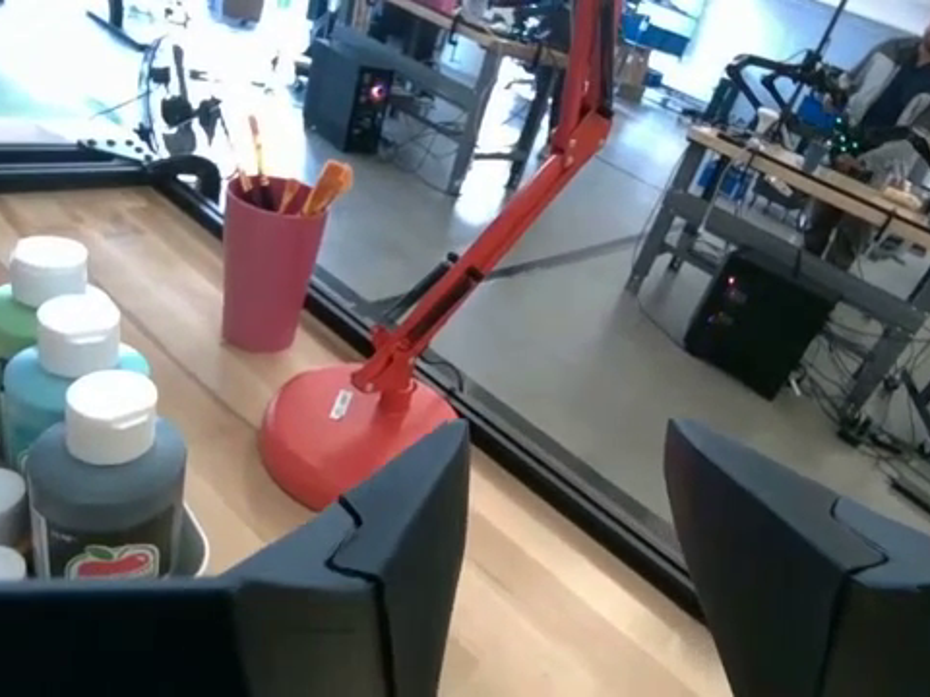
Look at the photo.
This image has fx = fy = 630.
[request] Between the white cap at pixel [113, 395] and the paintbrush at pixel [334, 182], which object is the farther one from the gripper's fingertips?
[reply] paintbrush
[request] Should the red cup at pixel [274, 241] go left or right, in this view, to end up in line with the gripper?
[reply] right
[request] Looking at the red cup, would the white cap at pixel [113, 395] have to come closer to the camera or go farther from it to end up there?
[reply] farther
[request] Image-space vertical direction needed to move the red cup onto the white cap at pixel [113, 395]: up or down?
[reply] down
